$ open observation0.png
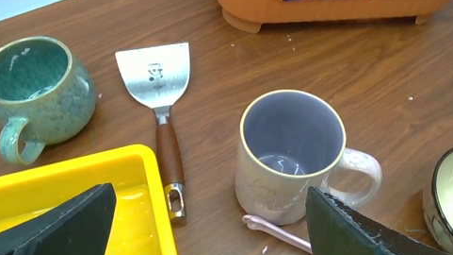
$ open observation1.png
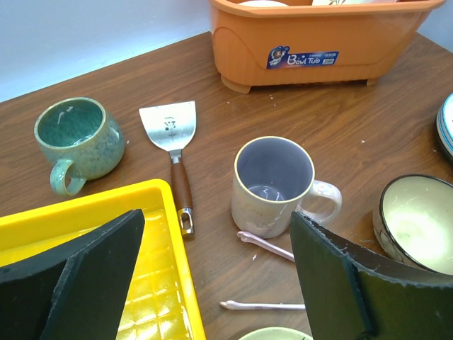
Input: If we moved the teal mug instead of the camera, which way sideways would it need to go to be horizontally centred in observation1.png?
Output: right
